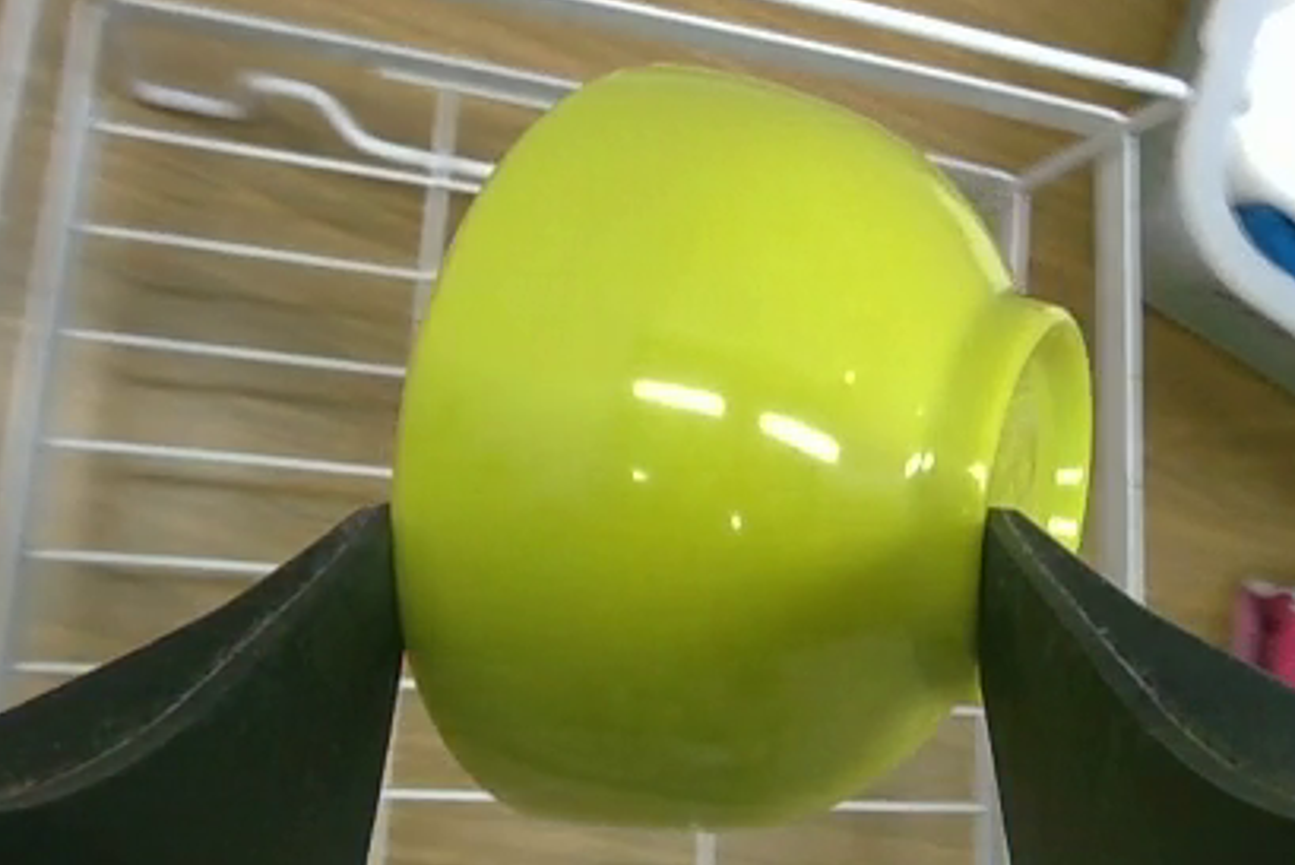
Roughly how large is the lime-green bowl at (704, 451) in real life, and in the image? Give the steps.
Real size ≈ 8.9 cm
Opposite edges: (691, 824), (796, 93)
Size in the image = √((796 − 691)² + (824 − 93)²) = 739 px
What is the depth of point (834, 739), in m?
0.14
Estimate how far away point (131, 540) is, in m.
0.33
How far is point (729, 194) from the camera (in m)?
0.14
